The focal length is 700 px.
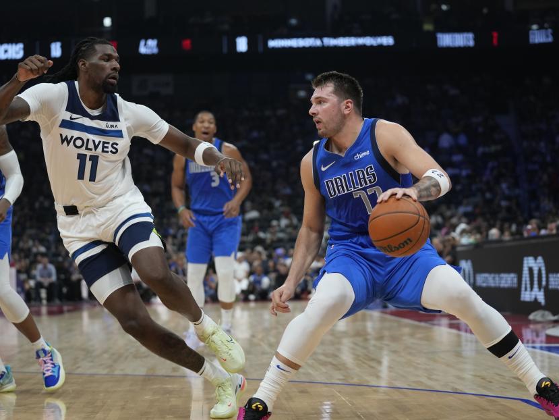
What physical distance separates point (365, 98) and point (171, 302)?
2476cm

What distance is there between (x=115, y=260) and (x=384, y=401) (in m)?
1.81

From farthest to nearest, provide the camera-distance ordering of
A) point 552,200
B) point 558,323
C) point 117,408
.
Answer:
point 552,200 → point 558,323 → point 117,408

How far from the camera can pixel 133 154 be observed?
2597 centimetres

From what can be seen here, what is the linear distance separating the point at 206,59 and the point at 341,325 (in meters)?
17.6

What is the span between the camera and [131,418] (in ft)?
12.7

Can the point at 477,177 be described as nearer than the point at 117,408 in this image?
No

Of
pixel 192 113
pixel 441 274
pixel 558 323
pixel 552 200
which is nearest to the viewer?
pixel 441 274

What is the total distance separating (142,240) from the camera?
3928 millimetres

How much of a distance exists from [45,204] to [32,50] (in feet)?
17.0

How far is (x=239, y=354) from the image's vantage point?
4.09 meters

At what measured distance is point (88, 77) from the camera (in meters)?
4.10

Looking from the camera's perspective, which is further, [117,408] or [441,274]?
[117,408]

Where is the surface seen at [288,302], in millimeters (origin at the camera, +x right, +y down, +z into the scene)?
(213, 2075, 15781)

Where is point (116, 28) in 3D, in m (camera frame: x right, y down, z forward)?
(-5.90, -6.57, 25.42)

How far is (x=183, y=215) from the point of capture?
752 cm

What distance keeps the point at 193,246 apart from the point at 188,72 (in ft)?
68.5

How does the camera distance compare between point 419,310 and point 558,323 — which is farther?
point 558,323

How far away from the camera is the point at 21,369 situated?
6.06m

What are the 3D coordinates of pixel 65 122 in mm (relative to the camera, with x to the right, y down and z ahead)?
(-1231, -503, 4032)

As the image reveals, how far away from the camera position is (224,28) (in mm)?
24657

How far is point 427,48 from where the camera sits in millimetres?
23841

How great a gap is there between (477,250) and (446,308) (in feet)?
29.7
